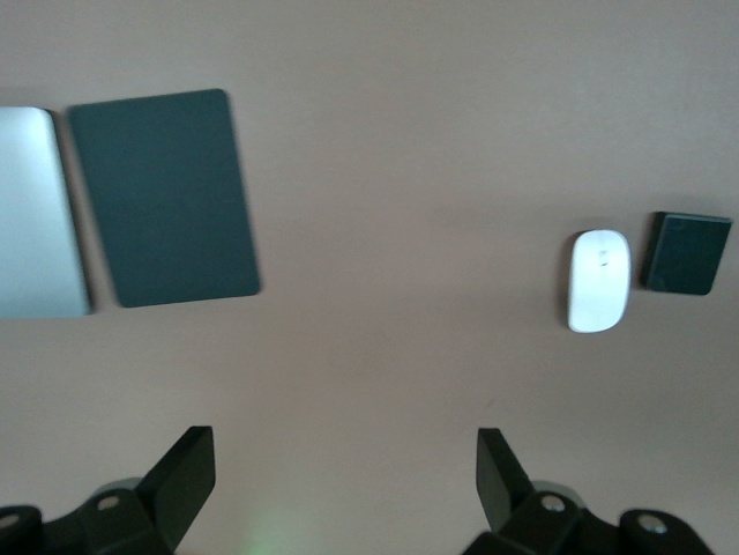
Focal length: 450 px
Quick check: how far is the point @ 687,251 from the mouse @ 599,296 in centimetres? Number only. 10
What depth does the camera see the surface at 152,496 at in centimetres? Number only. 11
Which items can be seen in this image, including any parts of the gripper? In view are a silver slab with rounded corners, a flat dark teal rectangle, a white computer mouse, a small dark block-like object and two black gripper fingers.
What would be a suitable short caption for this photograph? Gripper above a sparse work surface
Can you tell how far the point @ 687,251 is from the camera in centimetres? Number only. 46
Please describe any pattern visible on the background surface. The surface is a plain greyish beige with no bold pattern.
